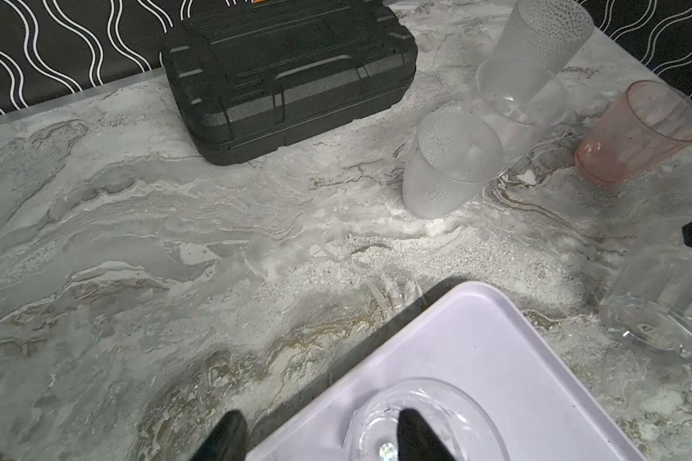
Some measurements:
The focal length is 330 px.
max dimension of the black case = 23.6 centimeters
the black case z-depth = 30.2 centimeters
